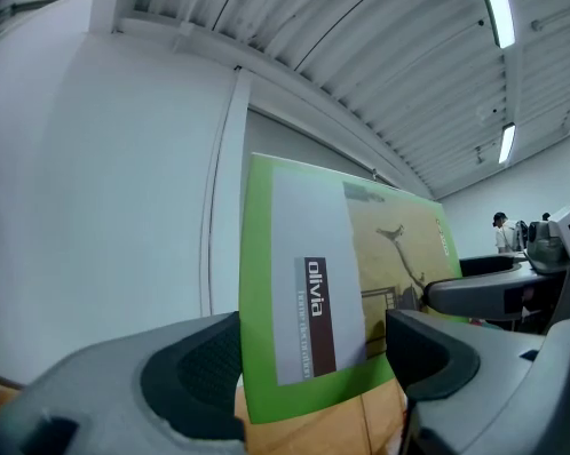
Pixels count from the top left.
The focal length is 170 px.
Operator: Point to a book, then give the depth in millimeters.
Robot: x=329, y=282, 90 mm
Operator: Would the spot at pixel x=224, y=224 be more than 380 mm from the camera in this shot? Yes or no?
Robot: Yes.
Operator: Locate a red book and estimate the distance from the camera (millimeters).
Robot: Not in the image.
